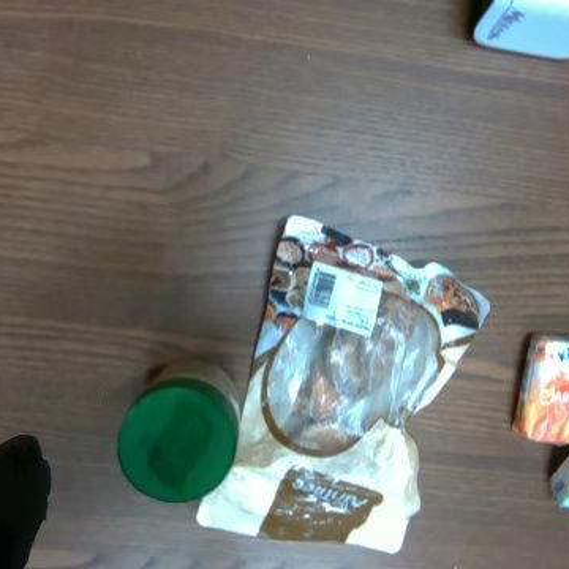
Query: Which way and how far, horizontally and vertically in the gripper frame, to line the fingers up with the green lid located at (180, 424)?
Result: 6.5cm left, 12.0cm down
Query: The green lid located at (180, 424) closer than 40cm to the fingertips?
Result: yes
